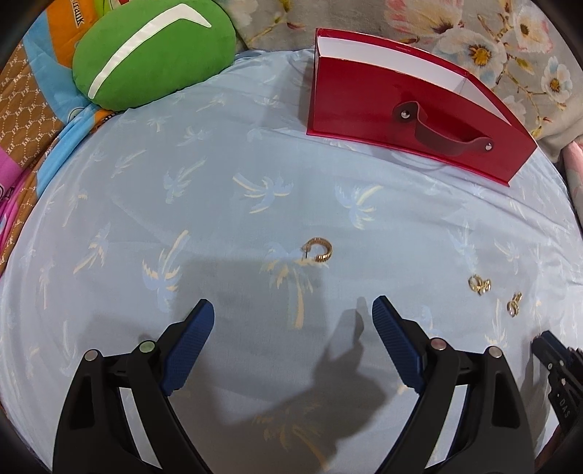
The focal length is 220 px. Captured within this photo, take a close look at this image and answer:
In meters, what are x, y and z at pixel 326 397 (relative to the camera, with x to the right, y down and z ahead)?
(0.020, 0.089, 0.100)

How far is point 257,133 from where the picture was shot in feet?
0.732

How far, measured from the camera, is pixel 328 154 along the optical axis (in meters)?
0.205

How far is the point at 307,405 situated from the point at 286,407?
11mm

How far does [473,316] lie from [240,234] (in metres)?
0.189

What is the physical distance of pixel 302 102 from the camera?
273mm

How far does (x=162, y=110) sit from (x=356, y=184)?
32.2cm

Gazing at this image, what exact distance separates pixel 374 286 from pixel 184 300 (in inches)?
4.83

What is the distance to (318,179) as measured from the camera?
0.608 feet

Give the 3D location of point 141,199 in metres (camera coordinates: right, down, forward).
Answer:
(-0.137, -0.034, 0.171)

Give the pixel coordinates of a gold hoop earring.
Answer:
[320,250]

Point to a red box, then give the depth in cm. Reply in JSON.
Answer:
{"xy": [407, 120], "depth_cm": 19.0}

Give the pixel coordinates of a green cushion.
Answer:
(153,50)

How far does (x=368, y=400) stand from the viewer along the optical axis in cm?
9.8

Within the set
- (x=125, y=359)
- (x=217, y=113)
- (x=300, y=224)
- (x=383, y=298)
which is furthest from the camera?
(x=217, y=113)

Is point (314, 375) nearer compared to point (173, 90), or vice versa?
point (314, 375)

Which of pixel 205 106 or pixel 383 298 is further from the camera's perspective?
pixel 205 106

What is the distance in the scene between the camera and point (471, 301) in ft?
0.422

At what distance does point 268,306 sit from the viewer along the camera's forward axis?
0.128m

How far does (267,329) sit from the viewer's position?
121 mm
